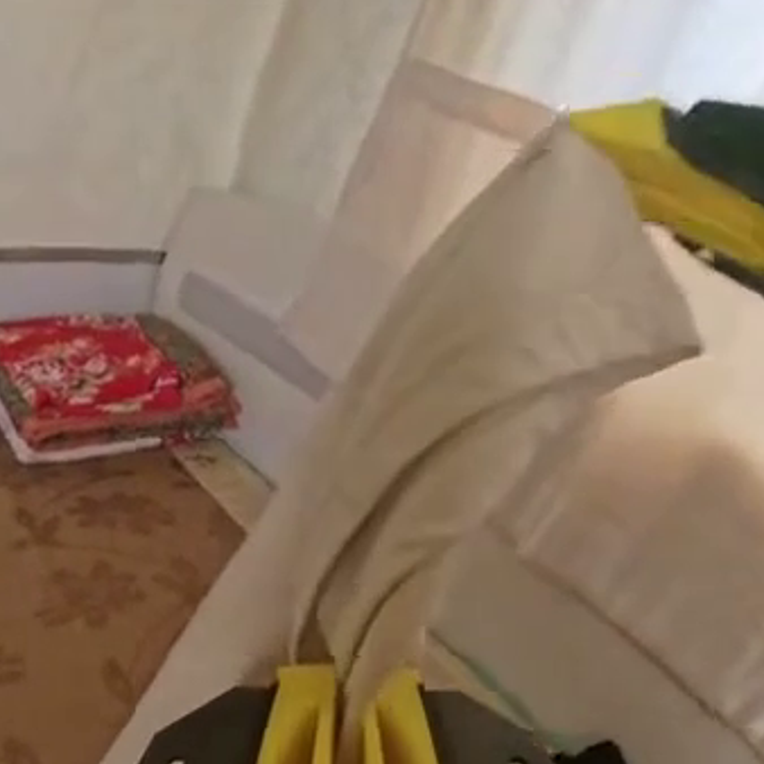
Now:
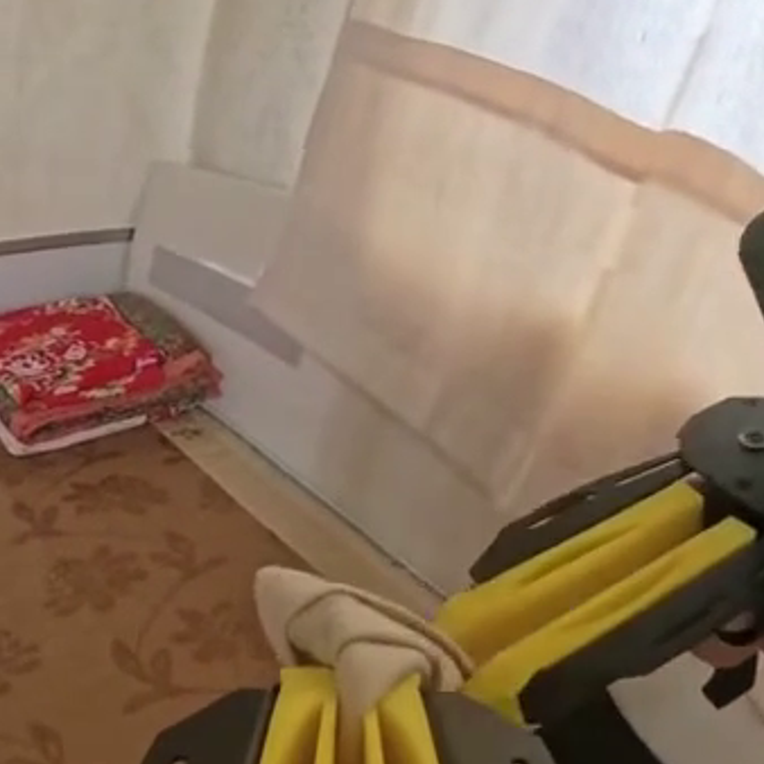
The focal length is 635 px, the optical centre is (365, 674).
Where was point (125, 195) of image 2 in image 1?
[162, 216]
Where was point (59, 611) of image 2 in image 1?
[50, 624]
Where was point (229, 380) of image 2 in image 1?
[248, 412]
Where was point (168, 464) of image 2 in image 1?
[178, 488]
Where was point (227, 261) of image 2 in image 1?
[258, 289]
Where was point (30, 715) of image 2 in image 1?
[6, 730]
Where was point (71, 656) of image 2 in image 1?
[56, 673]
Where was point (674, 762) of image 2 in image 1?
out of view
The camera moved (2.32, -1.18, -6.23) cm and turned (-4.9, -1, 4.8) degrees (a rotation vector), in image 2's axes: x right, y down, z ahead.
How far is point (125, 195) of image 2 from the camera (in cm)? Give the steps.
Match in image 1: (162, 216)
Lens distortion: too large to triangulate
Depth: about 157.8 cm
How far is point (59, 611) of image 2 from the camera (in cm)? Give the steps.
Match in image 1: (50, 624)
Lens distortion: too large to triangulate
Depth: about 110.2 cm
